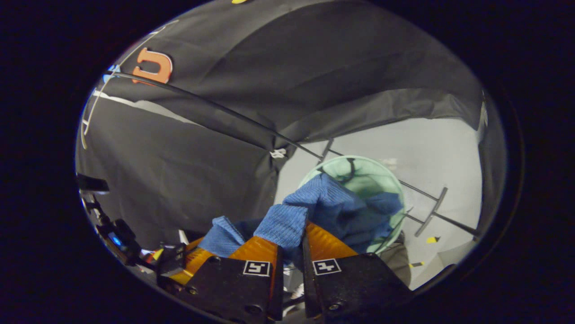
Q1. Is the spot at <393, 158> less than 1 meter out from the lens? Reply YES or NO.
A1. YES

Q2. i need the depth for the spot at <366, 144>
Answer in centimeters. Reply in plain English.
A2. The distance from the camera to the spot at <366, 144> is 63.2 centimeters.

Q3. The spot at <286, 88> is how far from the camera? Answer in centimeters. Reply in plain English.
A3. Looking through the camera, the spot at <286, 88> is about 51.8 centimeters away.

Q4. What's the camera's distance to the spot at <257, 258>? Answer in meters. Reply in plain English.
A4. The range from the camera to the spot at <257, 258> is 0.079 meters.

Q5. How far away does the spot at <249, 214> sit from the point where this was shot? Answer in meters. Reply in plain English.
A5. Relative to the camera, the spot at <249, 214> sits at a depth of 1.088 meters.

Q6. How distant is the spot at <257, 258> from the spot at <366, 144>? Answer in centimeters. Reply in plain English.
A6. Straight-line distance, the spot at <366, 144> to the spot at <257, 258>: 71.4 centimeters.

